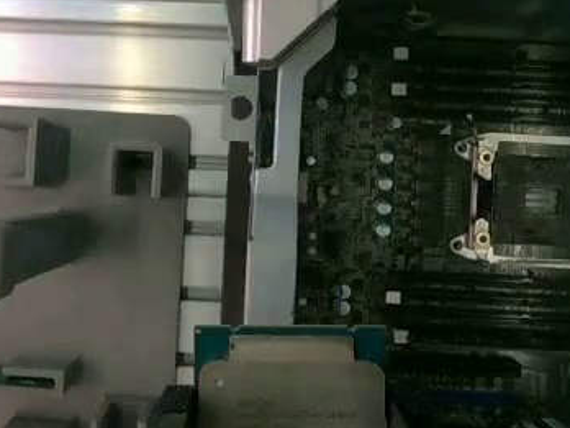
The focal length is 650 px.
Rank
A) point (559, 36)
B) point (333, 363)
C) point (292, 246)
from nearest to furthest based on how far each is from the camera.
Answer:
point (333, 363) → point (292, 246) → point (559, 36)

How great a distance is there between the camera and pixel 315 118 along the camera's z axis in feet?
1.236

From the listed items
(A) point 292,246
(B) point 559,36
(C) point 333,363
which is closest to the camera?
(C) point 333,363

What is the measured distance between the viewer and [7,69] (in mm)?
384

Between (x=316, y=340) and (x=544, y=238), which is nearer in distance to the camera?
(x=316, y=340)

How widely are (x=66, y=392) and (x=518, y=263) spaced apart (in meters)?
0.276

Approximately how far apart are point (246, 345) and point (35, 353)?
0.279 metres

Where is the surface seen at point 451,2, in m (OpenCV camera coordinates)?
(0.079, -0.100, 0.305)

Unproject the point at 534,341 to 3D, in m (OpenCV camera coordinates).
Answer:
(0.143, 0.073, 0.385)

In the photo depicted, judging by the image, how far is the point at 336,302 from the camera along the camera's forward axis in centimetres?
38.0

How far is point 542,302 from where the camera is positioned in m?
0.384

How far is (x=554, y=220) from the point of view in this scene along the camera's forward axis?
0.382m

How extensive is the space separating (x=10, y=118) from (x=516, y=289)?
30.2 cm

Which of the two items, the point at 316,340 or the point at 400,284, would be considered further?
the point at 400,284

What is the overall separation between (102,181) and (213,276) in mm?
88

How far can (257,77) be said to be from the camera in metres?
0.239

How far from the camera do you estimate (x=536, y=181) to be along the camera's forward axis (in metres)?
0.380

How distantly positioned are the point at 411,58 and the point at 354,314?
15.1 cm

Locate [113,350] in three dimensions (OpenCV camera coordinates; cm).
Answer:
(-10.2, 8.1, 39.0)

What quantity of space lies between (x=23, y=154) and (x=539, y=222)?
1.001 ft

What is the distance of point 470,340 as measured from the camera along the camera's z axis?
0.384m

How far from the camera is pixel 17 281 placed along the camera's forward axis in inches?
10.62
